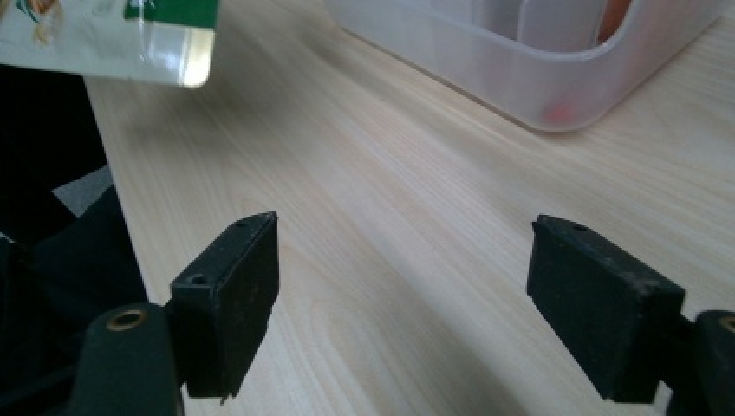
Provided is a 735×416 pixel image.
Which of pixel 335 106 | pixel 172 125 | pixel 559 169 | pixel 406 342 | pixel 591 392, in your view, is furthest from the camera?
pixel 172 125

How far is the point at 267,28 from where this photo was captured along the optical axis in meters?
0.323

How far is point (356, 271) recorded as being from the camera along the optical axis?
6.63 inches

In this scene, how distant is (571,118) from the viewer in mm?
163

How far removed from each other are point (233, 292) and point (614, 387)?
72 mm

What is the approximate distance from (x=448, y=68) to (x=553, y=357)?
14.3 centimetres

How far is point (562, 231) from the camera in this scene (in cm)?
8.6

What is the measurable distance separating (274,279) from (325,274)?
7.8cm

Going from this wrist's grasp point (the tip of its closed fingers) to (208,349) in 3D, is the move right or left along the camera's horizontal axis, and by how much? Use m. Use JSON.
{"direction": "left", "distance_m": 0.037}

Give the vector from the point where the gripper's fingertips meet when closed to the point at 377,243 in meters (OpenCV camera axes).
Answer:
(-0.004, 0.010, 0.061)

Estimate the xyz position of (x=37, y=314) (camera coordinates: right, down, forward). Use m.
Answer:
(-0.232, 0.075, 0.263)

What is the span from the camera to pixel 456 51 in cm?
17.7

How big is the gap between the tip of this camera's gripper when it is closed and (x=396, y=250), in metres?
0.058

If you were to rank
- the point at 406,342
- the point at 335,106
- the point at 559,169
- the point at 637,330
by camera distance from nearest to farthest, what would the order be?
the point at 637,330, the point at 406,342, the point at 559,169, the point at 335,106

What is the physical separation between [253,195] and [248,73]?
0.415 feet

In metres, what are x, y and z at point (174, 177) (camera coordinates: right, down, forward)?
(-0.124, -0.019, 0.242)

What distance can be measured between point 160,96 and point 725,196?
0.359m

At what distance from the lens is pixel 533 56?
0.143 meters

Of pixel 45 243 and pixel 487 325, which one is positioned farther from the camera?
pixel 45 243

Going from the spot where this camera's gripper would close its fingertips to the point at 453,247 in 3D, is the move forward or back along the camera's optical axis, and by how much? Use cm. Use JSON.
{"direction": "forward", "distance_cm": 5.0}

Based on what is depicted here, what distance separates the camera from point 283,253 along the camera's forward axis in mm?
184

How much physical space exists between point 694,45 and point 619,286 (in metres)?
0.195

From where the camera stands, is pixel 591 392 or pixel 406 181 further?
pixel 406 181

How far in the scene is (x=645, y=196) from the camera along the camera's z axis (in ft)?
0.500

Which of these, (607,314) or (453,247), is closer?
(607,314)

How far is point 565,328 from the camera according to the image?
0.084 m

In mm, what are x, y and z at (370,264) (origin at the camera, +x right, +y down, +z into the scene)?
(1, 25, 168)
